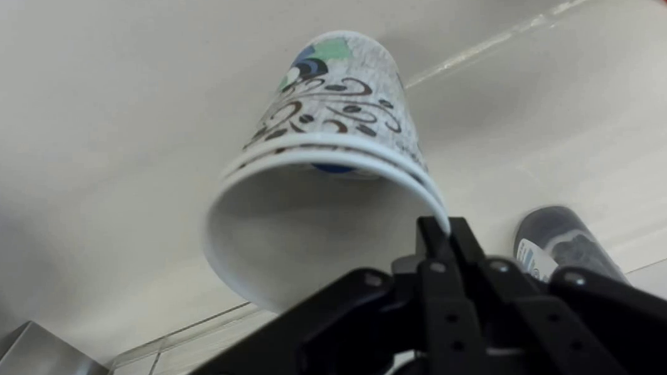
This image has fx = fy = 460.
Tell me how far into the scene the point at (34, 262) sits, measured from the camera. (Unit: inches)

~13.9 inches.

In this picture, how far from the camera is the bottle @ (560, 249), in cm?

~28.8 centimetres.

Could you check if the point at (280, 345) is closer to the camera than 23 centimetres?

Yes.

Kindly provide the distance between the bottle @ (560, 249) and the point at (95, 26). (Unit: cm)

~30.8 centimetres.

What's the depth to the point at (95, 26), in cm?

~26.7 centimetres.

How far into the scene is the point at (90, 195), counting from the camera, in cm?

~32.4 centimetres.

